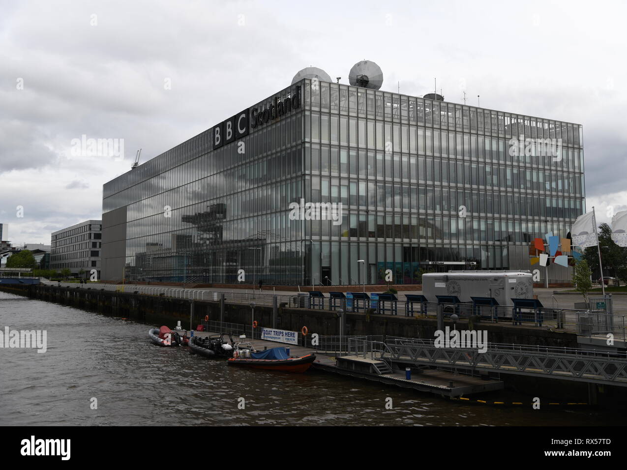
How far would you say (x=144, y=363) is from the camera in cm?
3749

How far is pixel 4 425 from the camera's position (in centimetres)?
2238

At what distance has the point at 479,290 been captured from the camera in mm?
34486

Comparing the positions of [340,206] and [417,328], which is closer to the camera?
[417,328]

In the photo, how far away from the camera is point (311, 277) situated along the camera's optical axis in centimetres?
7000

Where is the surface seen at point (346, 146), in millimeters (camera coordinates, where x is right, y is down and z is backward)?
(4659, -12563, -74167)

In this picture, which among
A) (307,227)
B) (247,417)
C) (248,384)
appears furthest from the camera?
(307,227)

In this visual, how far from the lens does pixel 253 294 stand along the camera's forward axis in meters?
56.2

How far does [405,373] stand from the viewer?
29.5m

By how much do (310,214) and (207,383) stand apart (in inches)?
1661

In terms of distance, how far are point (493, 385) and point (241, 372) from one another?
625 inches

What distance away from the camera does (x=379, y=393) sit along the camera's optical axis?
27.6m

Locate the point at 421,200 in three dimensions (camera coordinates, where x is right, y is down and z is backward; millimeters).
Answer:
(16322, -5264, -79431)

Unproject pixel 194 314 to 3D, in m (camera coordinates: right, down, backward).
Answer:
(-13.92, 9.38, -61.69)

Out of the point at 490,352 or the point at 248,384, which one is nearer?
the point at 490,352

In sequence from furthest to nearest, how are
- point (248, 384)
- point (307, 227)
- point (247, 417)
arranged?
point (307, 227) → point (248, 384) → point (247, 417)

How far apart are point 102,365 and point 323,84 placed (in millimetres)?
49824

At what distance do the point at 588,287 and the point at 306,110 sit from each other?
1848 inches

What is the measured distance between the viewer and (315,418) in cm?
2319

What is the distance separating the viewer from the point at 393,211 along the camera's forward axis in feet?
252

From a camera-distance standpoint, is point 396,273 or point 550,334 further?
point 396,273

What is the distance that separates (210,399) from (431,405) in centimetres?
1106

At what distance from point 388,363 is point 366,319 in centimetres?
678
